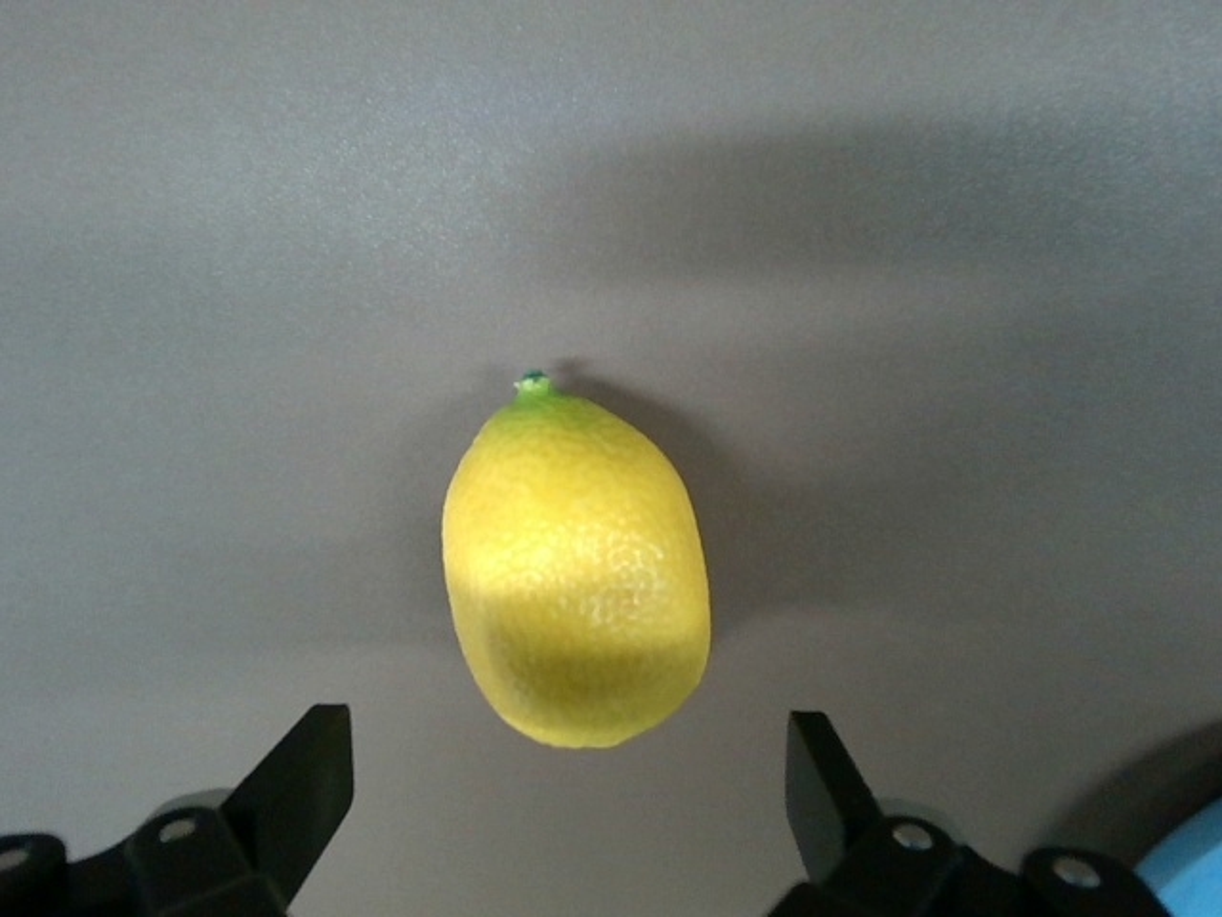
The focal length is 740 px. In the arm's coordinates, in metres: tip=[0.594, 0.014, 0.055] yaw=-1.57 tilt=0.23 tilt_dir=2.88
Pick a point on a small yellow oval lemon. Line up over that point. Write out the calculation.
Small yellow oval lemon: at (577, 570)
Going straight down, the gripper lands at: (572, 736)
Error right in the image ≈ 0.002 m
Error up in the image ≈ 0.041 m
Image right, in the arm's axes = (cos(yaw), sin(yaw)) = (cos(-1.57), sin(-1.57)) = (0.001, -1.000)
Image up, in the arm's axes = (-sin(yaw), cos(yaw)) = (1.000, 0.001)
Move = error right · image right + error up · image up = 0.002 · (0.001, -1.000) + 0.041 · (1.000, 0.001) = (0.041, -0.002) m
New position = tip + move = (0.594, 0.014) + (0.041, -0.002) = (0.635, 0.012) m
Length of the move = √(0.041² + (-0.002)²) = 0.041 m
Lined up before moving (within 0.02 m)? 0.041 ≥ 0.02, so no
